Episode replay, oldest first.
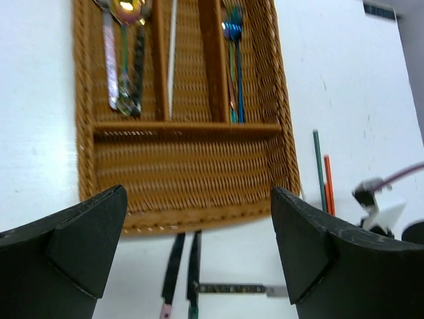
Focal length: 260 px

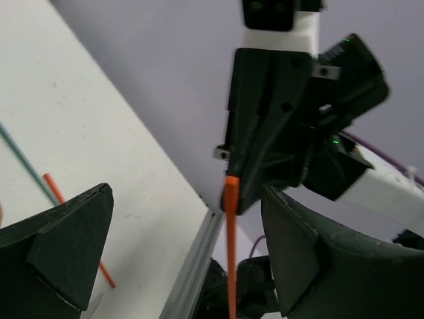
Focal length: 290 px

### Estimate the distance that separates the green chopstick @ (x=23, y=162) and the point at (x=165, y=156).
That's roughly 34.7 cm.

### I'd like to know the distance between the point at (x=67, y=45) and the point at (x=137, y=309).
Roughly 52.7 cm.

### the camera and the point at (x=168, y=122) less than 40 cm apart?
no

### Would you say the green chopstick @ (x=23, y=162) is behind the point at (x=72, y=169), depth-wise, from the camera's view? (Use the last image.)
no

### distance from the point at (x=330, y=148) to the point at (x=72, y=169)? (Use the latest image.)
Roughly 37.1 cm in a straight line.

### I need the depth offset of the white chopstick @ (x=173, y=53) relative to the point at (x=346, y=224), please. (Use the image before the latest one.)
My estimate is 30.5 cm.

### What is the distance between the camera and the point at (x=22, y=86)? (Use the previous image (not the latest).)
Roughly 32.7 cm from the viewpoint.

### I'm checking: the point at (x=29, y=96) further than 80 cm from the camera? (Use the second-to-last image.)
no

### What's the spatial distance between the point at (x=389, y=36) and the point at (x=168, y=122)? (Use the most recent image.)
The distance is about 50.1 cm.

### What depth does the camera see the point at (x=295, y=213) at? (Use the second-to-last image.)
10.7 cm from the camera.

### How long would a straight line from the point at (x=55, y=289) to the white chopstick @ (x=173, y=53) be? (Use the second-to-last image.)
Somewhere around 37.5 cm.

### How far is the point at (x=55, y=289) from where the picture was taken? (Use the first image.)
I'd say 8.1 cm.

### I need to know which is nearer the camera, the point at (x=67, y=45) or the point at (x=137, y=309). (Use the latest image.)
I'd say the point at (x=137, y=309).

